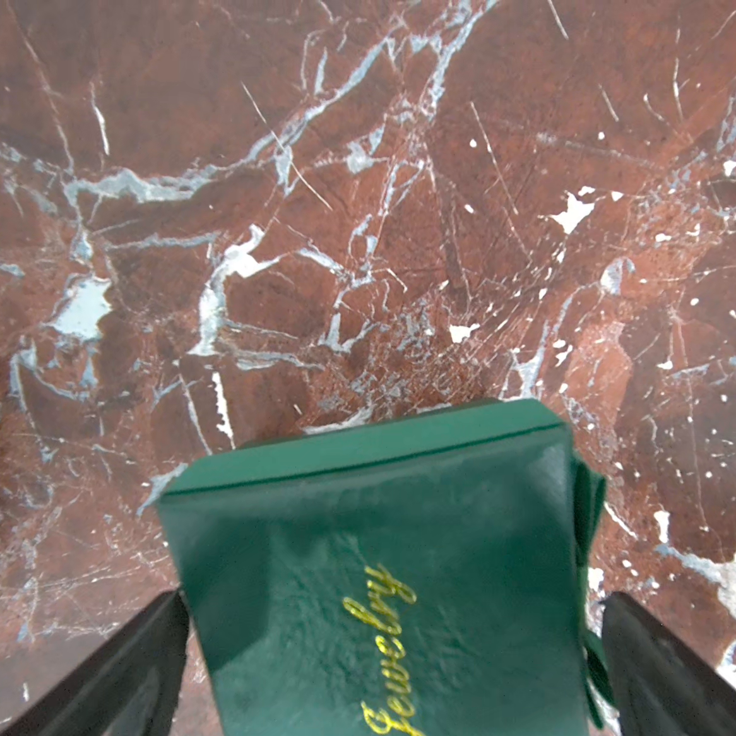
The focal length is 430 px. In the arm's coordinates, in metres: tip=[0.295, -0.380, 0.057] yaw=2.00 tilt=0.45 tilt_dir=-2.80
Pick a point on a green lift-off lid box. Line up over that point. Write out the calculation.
Green lift-off lid box: pixel (385, 557)
Where the gripper would land: (398, 617)
Gap right in the image ≈ -0.003 m
Gap up in the image ≈ 0.017 m
Image right, in the arm's axes = (cos(yaw), sin(yaw)) = (cos(2.00), sin(2.00)) = (-0.416, 0.909)
Image up, in the arm's axes = (-sin(yaw), cos(yaw)) = (-0.909, -0.416)
Move = gap right * image right + gap up * image up = -0.003 * (-0.416, 0.909) + 0.017 * (-0.909, -0.416) = (-0.014, -0.010) m
Goal = tip + move = (0.295, -0.380) + (-0.014, -0.010) = (0.281, -0.390) m
Distance to move = sqrt((-0.014)^2 + (-0.010)^2) = 0.017 m
Already lined up (within 0.02 m)? 0.017 < 0.02, so yes
